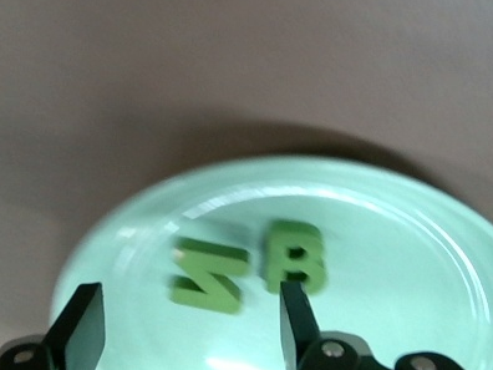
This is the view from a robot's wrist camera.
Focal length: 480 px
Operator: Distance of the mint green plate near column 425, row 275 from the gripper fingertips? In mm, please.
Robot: 92 millimeters.
